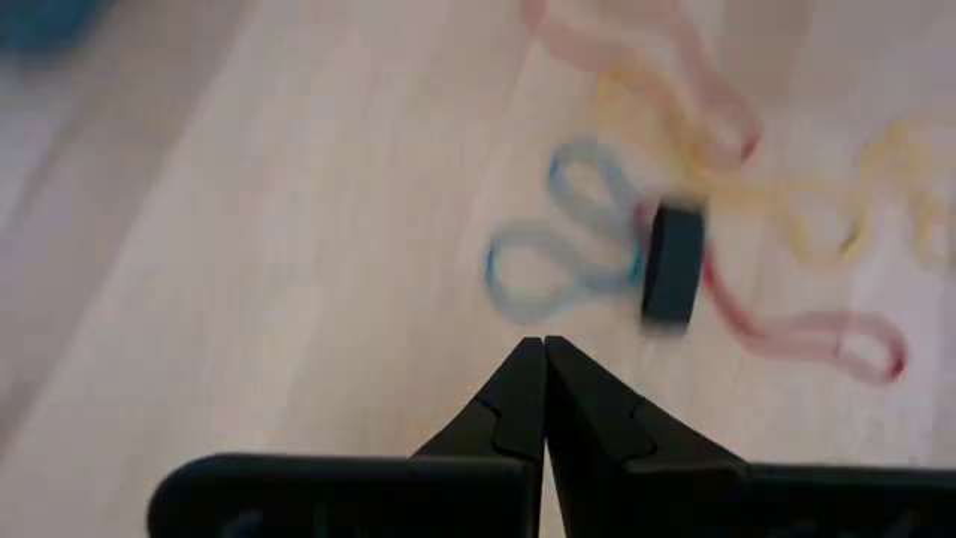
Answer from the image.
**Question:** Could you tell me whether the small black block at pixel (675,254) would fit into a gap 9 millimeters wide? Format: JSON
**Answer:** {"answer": false}

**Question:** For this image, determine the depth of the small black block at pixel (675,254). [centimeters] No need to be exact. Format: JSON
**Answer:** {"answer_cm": 21}

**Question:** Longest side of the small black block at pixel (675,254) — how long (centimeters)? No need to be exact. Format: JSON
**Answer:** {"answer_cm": 5}

